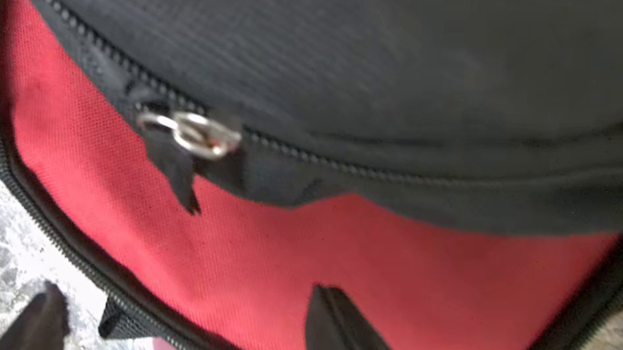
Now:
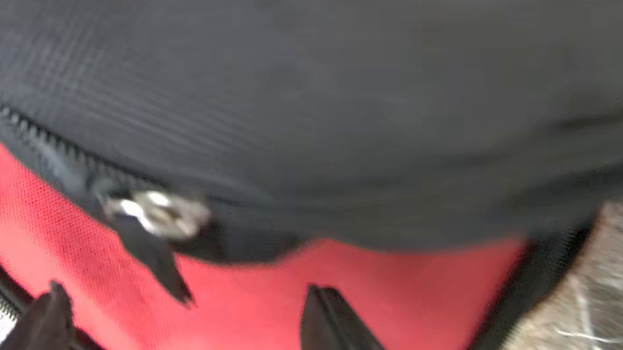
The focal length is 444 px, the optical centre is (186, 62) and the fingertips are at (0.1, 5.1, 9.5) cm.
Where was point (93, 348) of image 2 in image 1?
[137, 287]
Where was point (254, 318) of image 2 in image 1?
[306, 278]
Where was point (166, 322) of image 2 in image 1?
[215, 271]
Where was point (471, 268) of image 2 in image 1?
[553, 259]
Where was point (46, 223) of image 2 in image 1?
[96, 156]
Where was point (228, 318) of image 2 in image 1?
[279, 275]
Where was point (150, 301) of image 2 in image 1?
[200, 248]
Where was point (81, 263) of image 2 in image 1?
[131, 201]
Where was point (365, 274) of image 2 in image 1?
[429, 249]
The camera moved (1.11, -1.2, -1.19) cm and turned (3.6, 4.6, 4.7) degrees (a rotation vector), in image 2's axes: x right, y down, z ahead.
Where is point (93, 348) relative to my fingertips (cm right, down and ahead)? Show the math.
Same point in image 1: (137, 287)
Lens distortion: small
Corrected for the turn = (137, 287) rotated by (-3.6, -4.6, -4.7) degrees = (119, 331)
Shift in x = 119 - 93 = 26 px
Pixels from centre = 119 - 186 = -67 px
Depth = (focal length * move right - pixels from centre * move ahead) / shift = (444 * 1.11 - (-67) * (-1.19)) / 26 = (492.84 - 79.73) / 26 = 413.11 / 26 = 15.9 cm
Right of the camera: about -3.3 cm
Down from the camera: about 9.6 cm
From the fingertips = (right, down, depth) - fingertips = (-3.3, 9.6, 15.9) - (0.1, 5.1, 9.5) = (-3.4, 4.5, 6.4) cm
Between the fingers? no
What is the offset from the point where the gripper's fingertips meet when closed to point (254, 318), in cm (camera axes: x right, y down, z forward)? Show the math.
Same point in image 1: (306, 278)
Lens distortion: small
Corrected for the turn = (306, 278) rotated by (-3.6, -4.6, -4.7) degrees = (290, 299)
Shift in x = 290 - 254 = 36 px
Pixels from centre = 290 - 186 = 104 px
Depth = (focal length * move right - pixels from centre * move ahead) / shift = (444 * 1.11 - 104 * (-1.19)) / 36 = (492.84 - (-123.76)) / 36 = 616.6 / 36 = 17.1 cm
Right of the camera: about 2.6 cm
Down from the camera: about 9.2 cm
From the fingertips = (right, down, depth) - fingertips = (2.6, 9.2, 17.1) - (0.1, 5.1, 9.5) = (2.5, 4.1, 7.6) cm
Between the fingers? no
